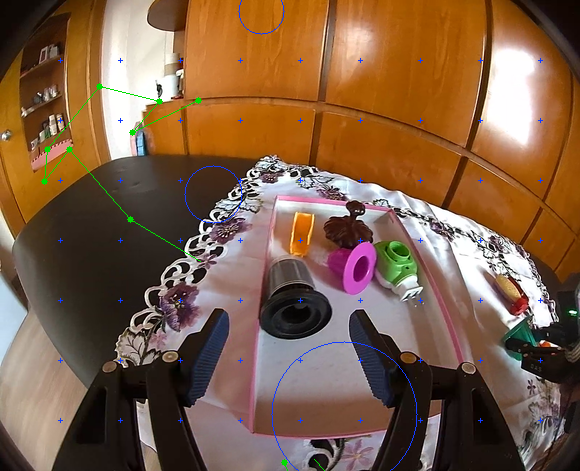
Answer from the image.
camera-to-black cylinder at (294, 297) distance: 6.6 inches.
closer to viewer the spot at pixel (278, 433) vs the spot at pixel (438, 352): The spot at pixel (278, 433).
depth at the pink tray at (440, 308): 7.6 inches.
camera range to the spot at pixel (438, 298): 7.9 inches.
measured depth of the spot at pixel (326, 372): 6.7 inches.
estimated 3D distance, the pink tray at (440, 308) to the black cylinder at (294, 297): 6.4 inches.
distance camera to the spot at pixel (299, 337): 7.5 inches.
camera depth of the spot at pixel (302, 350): 7.2 inches.
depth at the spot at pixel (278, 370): 6.6 inches.
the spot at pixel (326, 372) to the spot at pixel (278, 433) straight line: 2.6 inches.
